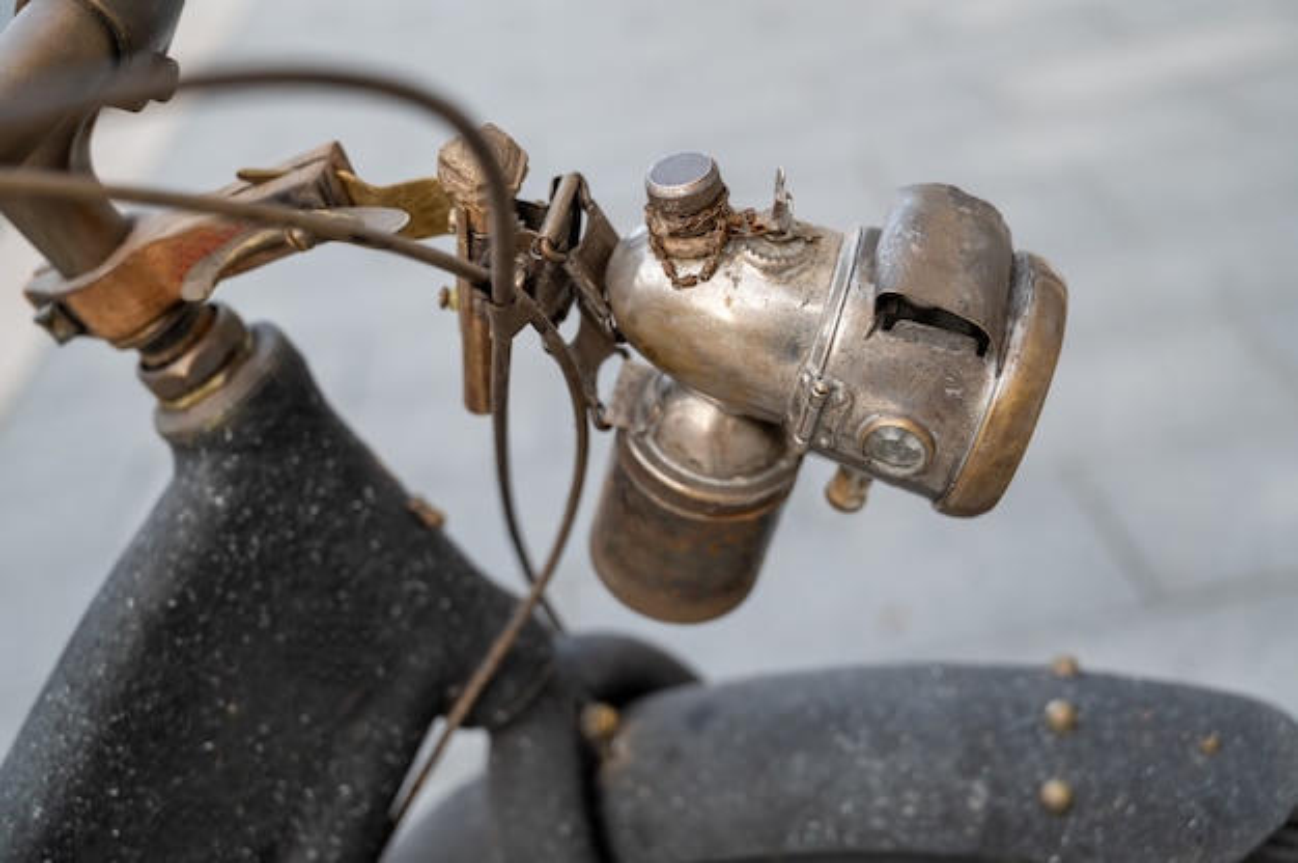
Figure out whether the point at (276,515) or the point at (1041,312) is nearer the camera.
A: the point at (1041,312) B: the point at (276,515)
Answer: A
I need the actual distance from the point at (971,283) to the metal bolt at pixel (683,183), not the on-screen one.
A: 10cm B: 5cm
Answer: A
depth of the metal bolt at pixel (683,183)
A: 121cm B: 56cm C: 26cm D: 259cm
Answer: B
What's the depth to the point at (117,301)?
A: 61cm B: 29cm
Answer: A
